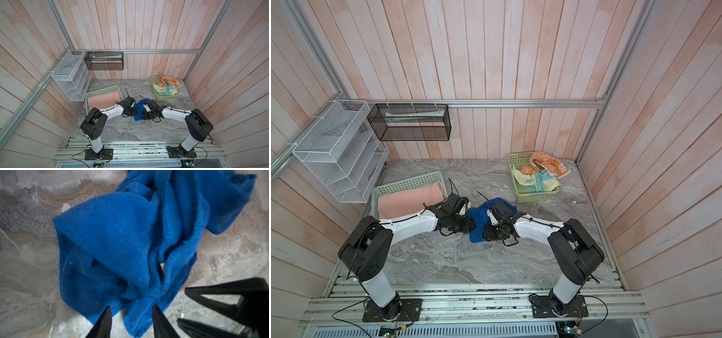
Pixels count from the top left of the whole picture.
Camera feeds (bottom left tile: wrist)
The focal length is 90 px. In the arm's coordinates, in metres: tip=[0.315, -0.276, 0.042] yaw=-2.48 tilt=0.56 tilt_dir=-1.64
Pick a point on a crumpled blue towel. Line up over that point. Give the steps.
Crumpled blue towel: pixel (123, 235)
Spot straight below the gripper: (124, 301)
Error right in the image ≈ -0.010 m
Error up in the image ≈ 0.067 m
Image right, in the arm's axes = (cos(yaw), sin(yaw)) = (cos(-2.48), sin(-2.48)) = (-0.789, -0.614)
Image up, in the arm's axes = (-sin(yaw), cos(yaw)) = (0.614, -0.789)
Move = error right × image right + error up × image up = -0.010 × (-0.789, -0.614) + 0.067 × (0.614, -0.789) = (0.049, -0.047) m
Goal = tip + move = (0.315, -0.276) + (0.049, -0.047) = (0.364, -0.323) m
Length of the move = √(0.049² + (-0.047)²) = 0.068 m
Already lined up (within 0.02 m)? 0.068 ≥ 0.02, so no
